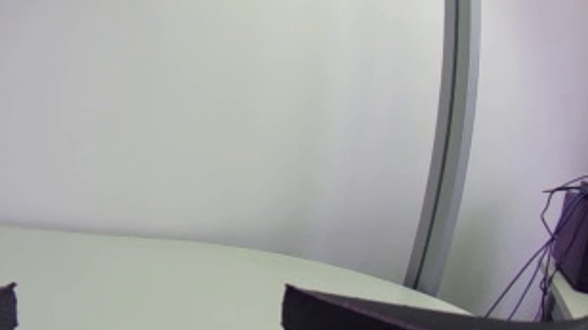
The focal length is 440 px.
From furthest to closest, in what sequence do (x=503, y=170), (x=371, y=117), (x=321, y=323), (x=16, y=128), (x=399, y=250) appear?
1. (x=503, y=170)
2. (x=399, y=250)
3. (x=371, y=117)
4. (x=16, y=128)
5. (x=321, y=323)

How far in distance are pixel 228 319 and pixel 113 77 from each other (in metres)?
0.46

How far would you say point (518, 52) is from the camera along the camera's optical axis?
3.653 feet

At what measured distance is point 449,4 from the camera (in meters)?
0.69

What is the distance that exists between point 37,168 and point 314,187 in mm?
538

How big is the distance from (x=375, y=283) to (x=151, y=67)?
0.54 meters

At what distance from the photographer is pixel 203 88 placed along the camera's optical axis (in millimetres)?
768

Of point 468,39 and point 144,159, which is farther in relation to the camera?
point 144,159

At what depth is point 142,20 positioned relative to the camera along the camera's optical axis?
2.314 ft

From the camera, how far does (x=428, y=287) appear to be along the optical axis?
2.356ft

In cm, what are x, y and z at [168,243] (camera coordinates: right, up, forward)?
(-21.7, -13.9, 73.4)

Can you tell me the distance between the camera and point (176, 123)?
75.8cm

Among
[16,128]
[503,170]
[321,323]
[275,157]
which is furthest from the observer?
[503,170]

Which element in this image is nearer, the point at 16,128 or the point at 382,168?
the point at 16,128

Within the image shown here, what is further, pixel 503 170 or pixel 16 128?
pixel 503 170

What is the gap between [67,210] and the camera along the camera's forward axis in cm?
70.3

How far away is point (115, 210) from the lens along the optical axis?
0.74 meters

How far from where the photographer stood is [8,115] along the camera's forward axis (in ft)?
2.08

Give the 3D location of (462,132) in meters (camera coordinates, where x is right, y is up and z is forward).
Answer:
(0.286, 0.054, 0.688)

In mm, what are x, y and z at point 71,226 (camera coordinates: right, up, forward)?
(-400, -112, 710)

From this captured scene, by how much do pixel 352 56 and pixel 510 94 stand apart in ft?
1.82

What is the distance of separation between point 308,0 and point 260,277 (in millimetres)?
528

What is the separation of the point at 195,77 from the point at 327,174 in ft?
1.08
